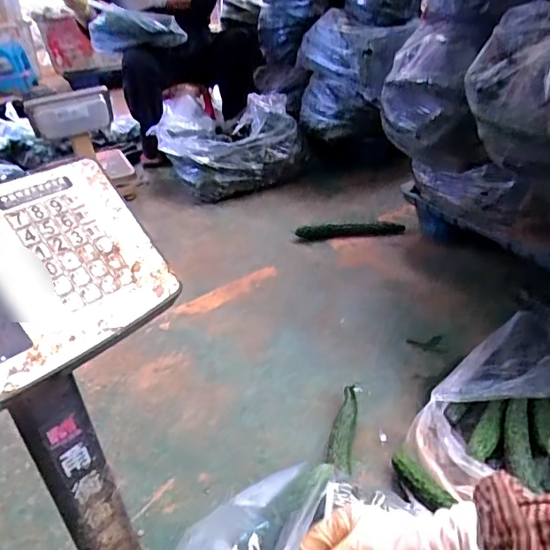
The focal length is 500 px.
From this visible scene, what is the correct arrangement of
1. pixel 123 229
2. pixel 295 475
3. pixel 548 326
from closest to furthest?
pixel 123 229
pixel 295 475
pixel 548 326

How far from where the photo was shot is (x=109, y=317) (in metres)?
0.406

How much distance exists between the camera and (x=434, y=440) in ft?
2.693

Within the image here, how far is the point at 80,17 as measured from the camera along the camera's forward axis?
6.539 ft

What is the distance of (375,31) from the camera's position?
1518 millimetres

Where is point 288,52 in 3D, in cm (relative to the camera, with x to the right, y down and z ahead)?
(5.3, -86.1, 194.3)

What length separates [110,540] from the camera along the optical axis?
0.555 metres

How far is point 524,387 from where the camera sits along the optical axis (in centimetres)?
88.2

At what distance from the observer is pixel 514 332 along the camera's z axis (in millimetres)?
1020

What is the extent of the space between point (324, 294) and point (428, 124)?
48.9 centimetres

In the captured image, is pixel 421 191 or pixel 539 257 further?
pixel 421 191

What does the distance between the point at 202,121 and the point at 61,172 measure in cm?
189.7

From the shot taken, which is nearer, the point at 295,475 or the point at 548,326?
the point at 295,475

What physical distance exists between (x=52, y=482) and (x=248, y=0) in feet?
6.657

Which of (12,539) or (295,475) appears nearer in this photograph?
(295,475)

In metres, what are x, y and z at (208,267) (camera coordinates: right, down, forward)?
(-0.201, -0.023, 1.513)

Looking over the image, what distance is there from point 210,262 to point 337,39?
0.839m

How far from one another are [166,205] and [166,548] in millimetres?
1410

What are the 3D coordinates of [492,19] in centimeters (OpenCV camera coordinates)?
(39.7, -46.8, 91.7)

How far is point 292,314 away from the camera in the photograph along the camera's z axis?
124.6 centimetres

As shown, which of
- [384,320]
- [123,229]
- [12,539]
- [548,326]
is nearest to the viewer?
[123,229]

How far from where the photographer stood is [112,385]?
3.507ft

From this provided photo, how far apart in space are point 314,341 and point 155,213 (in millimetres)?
1110
